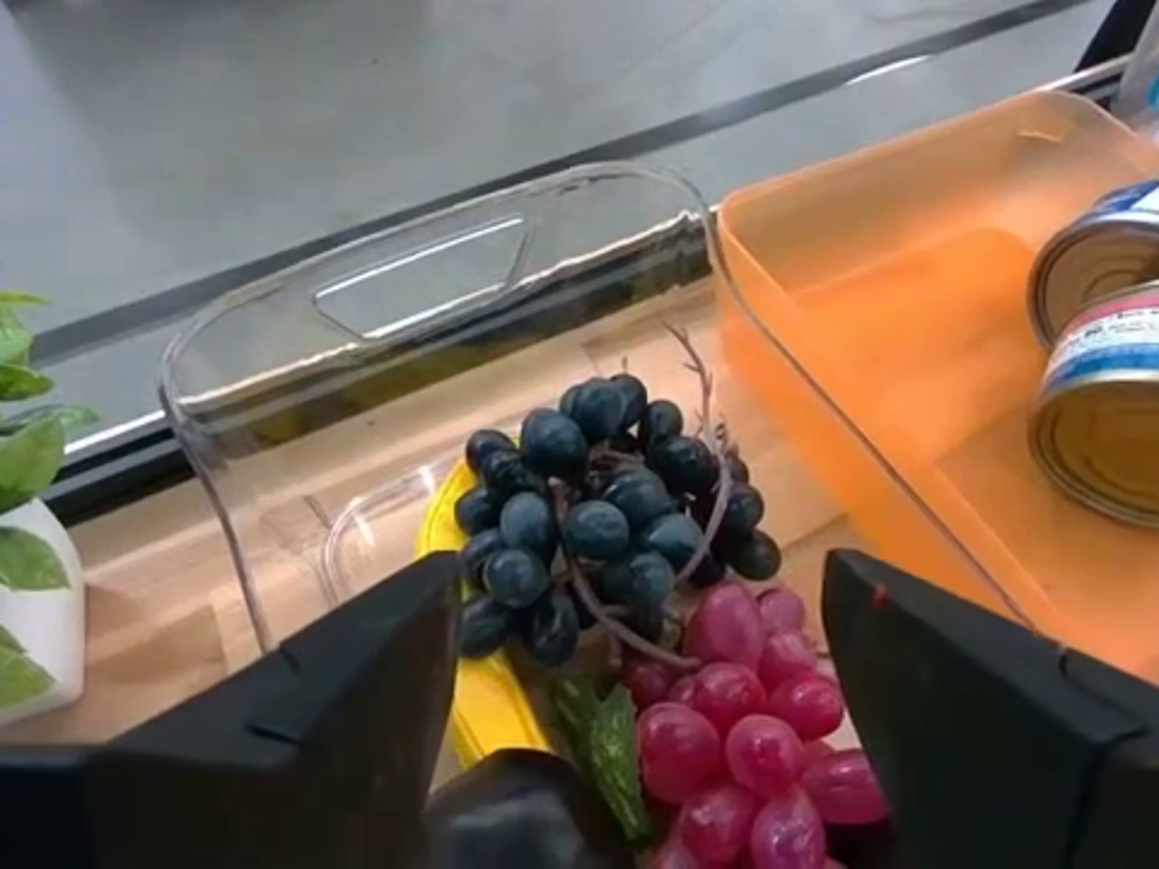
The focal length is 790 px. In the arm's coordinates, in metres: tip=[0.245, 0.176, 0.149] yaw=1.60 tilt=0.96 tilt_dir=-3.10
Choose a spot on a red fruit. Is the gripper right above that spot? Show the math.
Red fruit: at (679, 739)
Where the gripper would land: (628, 749)
Error right in the image ≈ 0.012 m
Error up in the image ≈ 0.002 m
Image right, in the arm's axes = (cos(yaw), sin(yaw)) = (cos(1.60), sin(1.60)) = (-0.029, 1.000)
Image up, in the arm's axes = (-sin(yaw), cos(yaw)) = (-1.000, -0.029)
Move = error right × image right + error up × image up = 0.012 × (-0.029, 1.000) + 0.002 × (-1.000, -0.029) = (-0.002, 0.012) m
Goal = tip + move = (0.245, 0.176) + (-0.002, 0.012) = (0.243, 0.188) m
Length of the move = √((-0.002)² + 0.012²) = 0.012 m
Lined up (within 0.02 m)? 0.012 < 0.02, so yes
